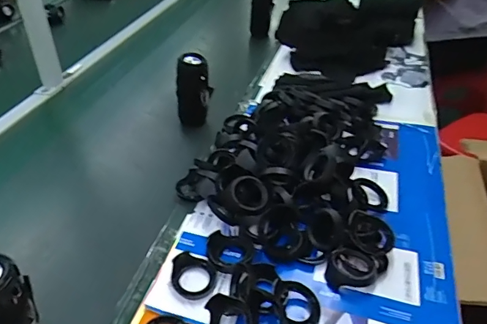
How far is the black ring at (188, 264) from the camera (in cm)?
57.4
